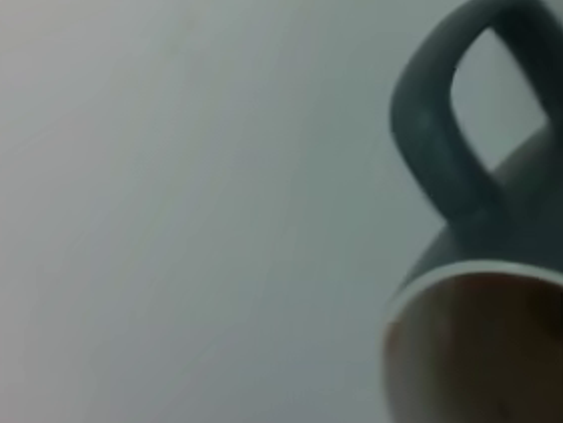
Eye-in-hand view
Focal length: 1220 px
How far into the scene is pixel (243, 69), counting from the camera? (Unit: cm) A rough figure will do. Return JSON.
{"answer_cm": 36}
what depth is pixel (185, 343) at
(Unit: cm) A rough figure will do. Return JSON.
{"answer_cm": 43}
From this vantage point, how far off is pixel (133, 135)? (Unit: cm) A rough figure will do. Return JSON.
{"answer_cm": 40}
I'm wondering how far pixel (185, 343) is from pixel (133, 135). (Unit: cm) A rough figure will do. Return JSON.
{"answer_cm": 8}
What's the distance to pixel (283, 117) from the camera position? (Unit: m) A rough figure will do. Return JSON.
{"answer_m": 0.36}
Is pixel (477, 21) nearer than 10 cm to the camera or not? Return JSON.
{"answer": false}
